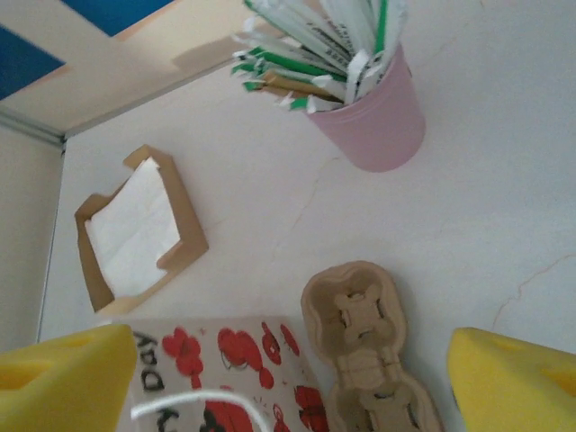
nearer the camera? the bag at pixel (225, 369) or the carrier at pixel (360, 333)
Return JSON. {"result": "bag"}
Give me the range from the camera to the point at (172, 157). (Unit: centimetres) Return JSON. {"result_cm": 62.8}
Please tell me the depth of the point at (346, 287) as seen from the camera. (Unit: centimetres) Return JSON. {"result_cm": 39.7}
What's the length of the vector from the carrier at pixel (360, 333) to the point at (125, 54) in centimetres? Return JSON. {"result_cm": 60.3}
What's the camera depth reading for the point at (254, 62) in centimetres? Return JSON. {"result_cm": 28.9}
Tell me the distance from the viewpoint to the point at (18, 239). (Unit: centimetres) Return JSON. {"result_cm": 78.3}
Give me the depth of the point at (125, 54). (Unit: centimetres) Return JSON. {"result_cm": 62.3}
